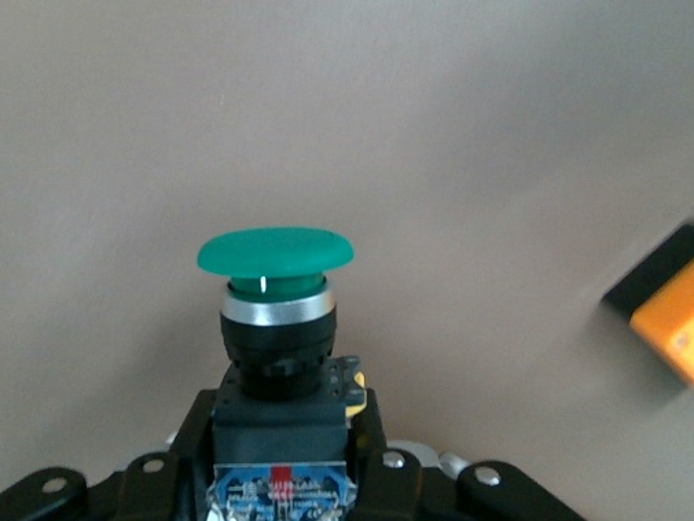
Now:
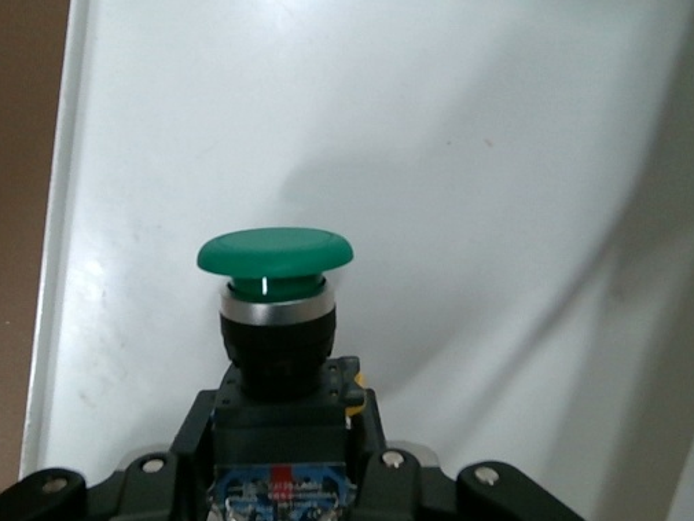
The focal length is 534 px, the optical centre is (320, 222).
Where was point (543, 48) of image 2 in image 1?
out of view
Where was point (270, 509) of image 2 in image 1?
moved
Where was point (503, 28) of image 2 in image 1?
out of view
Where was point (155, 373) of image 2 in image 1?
out of view
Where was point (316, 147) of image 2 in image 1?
out of view
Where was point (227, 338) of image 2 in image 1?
on the gripper
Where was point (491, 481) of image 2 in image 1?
on the gripper
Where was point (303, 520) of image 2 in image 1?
moved
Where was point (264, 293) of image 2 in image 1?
moved
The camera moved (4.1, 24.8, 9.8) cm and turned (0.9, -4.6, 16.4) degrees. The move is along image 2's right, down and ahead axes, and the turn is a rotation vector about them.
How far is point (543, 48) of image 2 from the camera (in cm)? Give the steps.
Match in image 1: out of view, so can't triangulate
Depth: about 16.6 cm
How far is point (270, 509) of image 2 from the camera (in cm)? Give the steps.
Match in image 1: it moved, so can't triangulate
Depth: about 12.9 cm
